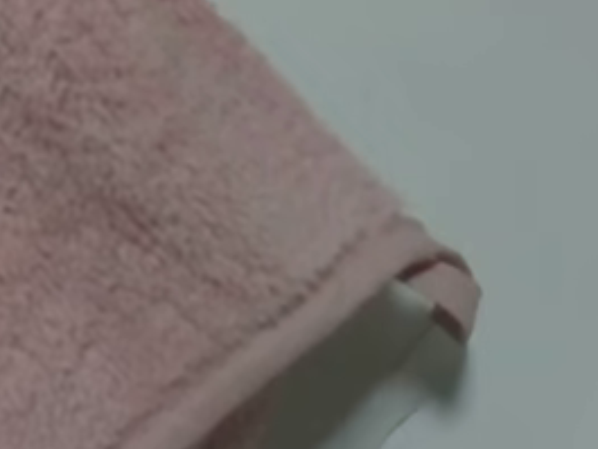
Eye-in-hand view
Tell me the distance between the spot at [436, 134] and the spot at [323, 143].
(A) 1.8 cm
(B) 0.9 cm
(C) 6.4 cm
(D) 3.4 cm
(D)

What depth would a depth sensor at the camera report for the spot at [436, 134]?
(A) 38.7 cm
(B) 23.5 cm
(B)

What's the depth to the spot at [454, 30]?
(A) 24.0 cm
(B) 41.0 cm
(A)

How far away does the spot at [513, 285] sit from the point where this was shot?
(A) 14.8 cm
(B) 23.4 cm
(B)

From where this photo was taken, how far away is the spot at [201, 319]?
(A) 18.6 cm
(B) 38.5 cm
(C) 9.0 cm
(A)

